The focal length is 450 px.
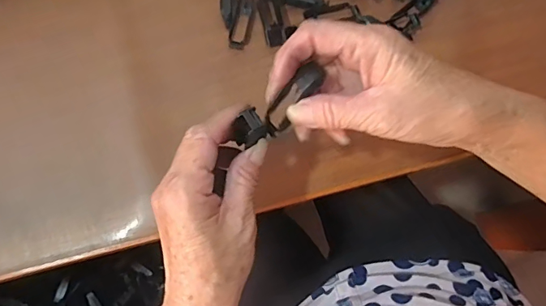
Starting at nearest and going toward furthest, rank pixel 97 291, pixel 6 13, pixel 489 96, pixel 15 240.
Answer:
pixel 489 96
pixel 15 240
pixel 6 13
pixel 97 291

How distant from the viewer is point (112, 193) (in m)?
0.399

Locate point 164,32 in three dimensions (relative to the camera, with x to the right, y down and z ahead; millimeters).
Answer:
(-108, -119, 428)

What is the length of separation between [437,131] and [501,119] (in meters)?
0.033

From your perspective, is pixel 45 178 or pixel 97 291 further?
pixel 97 291

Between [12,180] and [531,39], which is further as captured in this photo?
[531,39]

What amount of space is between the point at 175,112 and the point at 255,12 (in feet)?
0.424

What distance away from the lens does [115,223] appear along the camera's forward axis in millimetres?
392

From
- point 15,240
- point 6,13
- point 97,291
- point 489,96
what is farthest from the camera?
point 97,291

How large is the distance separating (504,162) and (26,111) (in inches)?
15.52

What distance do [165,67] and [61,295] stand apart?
2.067ft

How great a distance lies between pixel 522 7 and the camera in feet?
1.523

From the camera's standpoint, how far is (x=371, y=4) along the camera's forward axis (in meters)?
0.456

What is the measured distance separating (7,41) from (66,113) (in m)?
0.102

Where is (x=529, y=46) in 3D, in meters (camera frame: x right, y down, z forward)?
(0.246, -0.105, 0.455)

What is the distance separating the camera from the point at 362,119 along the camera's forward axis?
265 millimetres

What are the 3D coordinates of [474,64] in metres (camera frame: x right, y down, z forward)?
(0.192, -0.088, 0.450)

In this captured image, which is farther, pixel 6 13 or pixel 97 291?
pixel 97 291

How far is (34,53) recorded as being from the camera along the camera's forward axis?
42.2 cm

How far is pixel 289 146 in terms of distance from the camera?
411 mm

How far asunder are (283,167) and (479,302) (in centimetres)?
22.5

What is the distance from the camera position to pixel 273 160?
409mm

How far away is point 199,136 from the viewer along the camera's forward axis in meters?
0.272
